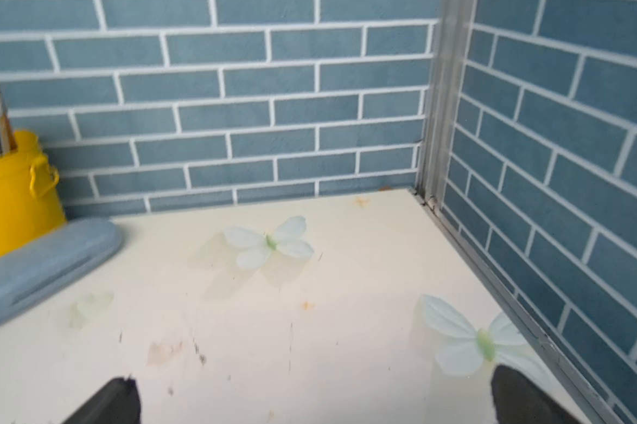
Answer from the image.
tool tip to the blue case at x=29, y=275: 0.374 meters
